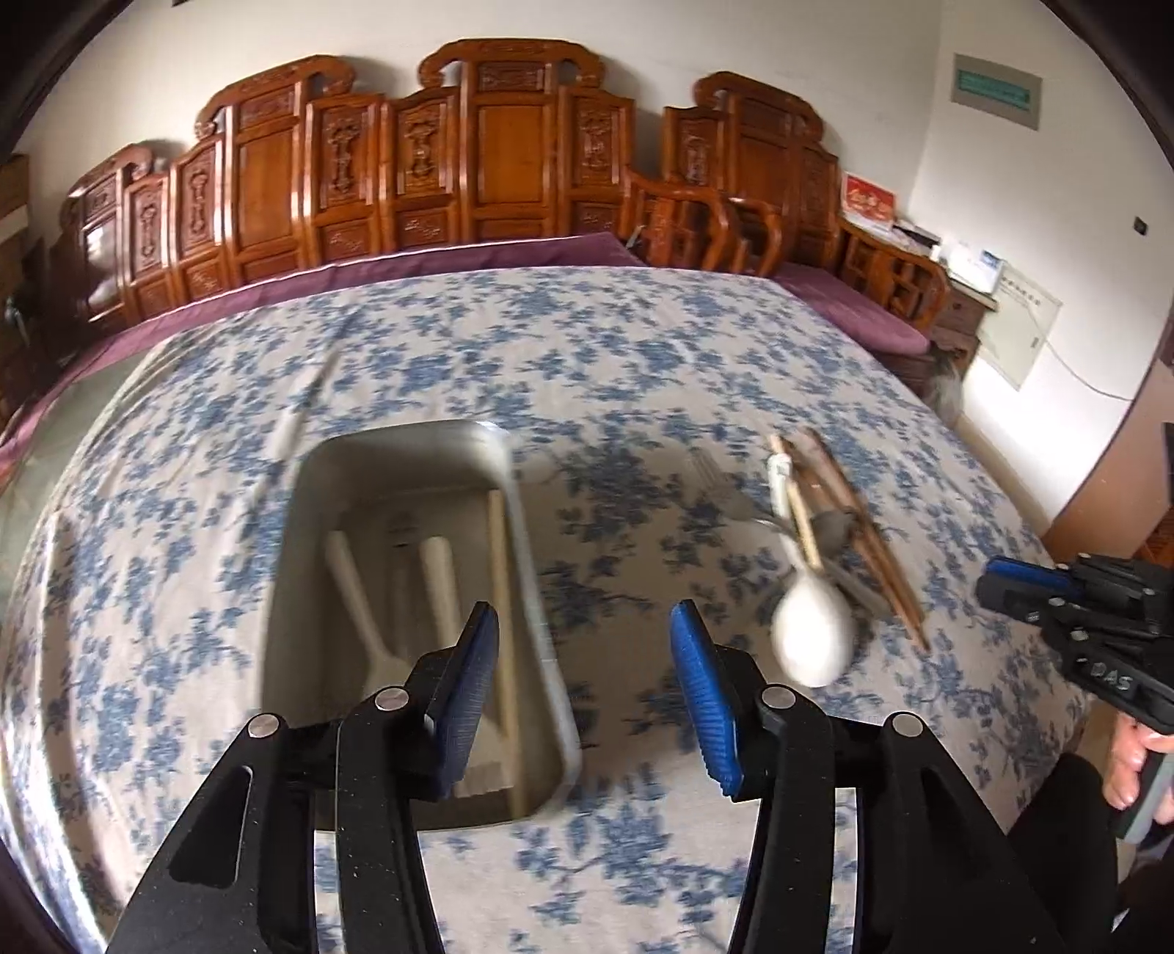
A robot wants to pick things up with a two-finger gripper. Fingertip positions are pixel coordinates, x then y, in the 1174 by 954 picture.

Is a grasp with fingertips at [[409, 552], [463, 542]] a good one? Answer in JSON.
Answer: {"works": true}

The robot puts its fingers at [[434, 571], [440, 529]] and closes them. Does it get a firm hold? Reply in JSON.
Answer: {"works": false, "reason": "slips"}

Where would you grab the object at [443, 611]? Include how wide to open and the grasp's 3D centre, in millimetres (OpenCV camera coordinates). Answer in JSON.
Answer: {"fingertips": [[403, 572], [475, 561]], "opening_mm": 42, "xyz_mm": [-83, 38, 243]}

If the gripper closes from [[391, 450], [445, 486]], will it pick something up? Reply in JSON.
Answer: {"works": false, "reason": "slips"}

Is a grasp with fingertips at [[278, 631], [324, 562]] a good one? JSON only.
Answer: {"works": false, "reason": "slips"}

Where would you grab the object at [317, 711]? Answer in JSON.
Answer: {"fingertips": [[484, 592], [567, 576]]}

